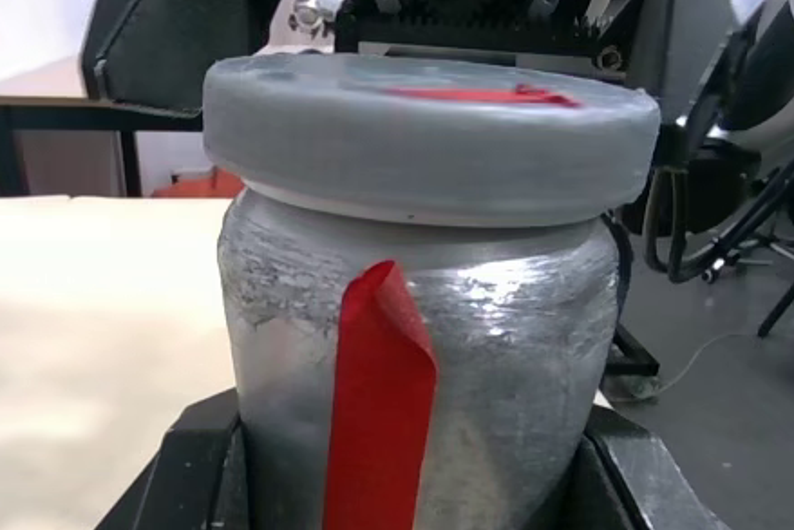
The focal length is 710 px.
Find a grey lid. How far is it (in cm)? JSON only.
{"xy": [331, 132], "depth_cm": 6.3}
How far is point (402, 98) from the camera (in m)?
0.061
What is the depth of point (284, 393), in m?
0.073
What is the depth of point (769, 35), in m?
0.293
